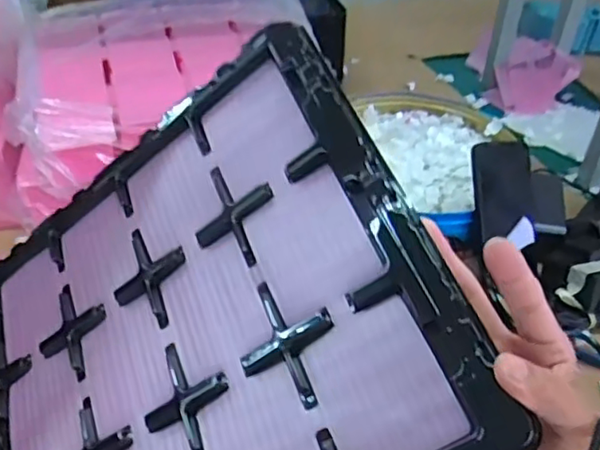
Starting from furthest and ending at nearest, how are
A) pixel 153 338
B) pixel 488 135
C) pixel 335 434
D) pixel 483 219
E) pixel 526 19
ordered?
pixel 526 19 → pixel 488 135 → pixel 483 219 → pixel 153 338 → pixel 335 434

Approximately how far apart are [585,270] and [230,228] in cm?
43.3

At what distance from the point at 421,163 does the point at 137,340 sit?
0.504m

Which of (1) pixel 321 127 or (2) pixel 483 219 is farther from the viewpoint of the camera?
(2) pixel 483 219

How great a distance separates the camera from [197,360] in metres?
0.398

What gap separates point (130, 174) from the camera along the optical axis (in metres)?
0.494

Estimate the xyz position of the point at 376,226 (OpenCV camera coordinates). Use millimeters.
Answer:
(46, 2, 366)

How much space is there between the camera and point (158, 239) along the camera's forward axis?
1.489 ft

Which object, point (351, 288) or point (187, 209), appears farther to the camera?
point (187, 209)

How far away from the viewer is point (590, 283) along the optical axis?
25.77 inches

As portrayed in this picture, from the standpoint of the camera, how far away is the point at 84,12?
31.16 inches

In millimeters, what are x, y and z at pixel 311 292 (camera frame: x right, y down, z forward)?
(7, 43, 374)

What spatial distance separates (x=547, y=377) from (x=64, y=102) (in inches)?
21.03

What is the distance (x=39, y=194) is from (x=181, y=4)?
0.339m

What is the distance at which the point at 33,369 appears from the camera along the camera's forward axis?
466mm

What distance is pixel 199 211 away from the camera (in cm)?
44.3

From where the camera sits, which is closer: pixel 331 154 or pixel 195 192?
pixel 331 154

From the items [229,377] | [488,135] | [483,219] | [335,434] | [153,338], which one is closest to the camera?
[335,434]

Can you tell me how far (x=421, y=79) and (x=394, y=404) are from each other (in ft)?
2.999

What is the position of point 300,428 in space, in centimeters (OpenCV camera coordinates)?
(0.1, 12.2, 34.3)

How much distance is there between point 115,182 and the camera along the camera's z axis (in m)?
0.496

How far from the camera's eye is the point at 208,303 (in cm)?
41.1

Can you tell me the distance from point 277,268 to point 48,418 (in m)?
0.215
